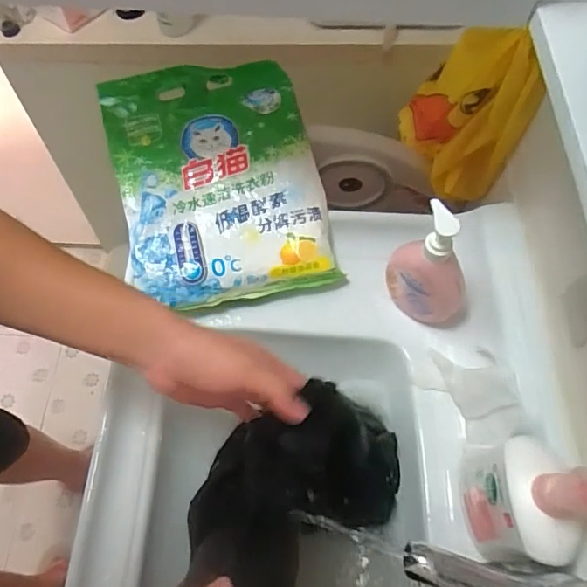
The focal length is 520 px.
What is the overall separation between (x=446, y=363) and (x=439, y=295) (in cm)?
8.8

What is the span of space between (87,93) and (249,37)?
31.4 cm

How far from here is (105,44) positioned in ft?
2.51

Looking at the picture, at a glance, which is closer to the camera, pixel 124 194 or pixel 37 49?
pixel 124 194

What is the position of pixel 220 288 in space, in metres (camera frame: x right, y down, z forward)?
(-0.092, -0.010, 0.623)

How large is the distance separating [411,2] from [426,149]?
0.39 metres

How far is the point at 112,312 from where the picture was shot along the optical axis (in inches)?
15.36

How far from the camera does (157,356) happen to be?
396mm

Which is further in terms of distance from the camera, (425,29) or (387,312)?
(425,29)

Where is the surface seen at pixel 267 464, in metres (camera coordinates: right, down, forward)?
(-0.035, 0.189, 0.622)

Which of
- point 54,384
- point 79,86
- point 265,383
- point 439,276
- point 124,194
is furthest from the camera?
point 54,384

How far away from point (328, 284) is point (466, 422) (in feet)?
0.70

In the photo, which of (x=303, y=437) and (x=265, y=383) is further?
(x=303, y=437)

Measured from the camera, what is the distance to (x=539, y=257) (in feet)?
2.03

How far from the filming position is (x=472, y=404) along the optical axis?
0.60 m

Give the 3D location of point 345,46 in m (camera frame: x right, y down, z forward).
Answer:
(0.082, -0.408, 0.817)

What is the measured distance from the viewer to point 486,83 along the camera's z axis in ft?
2.04

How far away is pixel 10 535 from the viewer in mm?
1235

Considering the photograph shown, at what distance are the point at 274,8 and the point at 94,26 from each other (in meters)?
0.53

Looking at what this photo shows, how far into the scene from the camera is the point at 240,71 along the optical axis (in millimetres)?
684

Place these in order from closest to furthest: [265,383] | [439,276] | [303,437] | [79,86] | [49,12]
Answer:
[265,383] < [303,437] < [439,276] < [49,12] < [79,86]

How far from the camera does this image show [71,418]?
1.34m

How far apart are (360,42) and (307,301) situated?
44.7cm
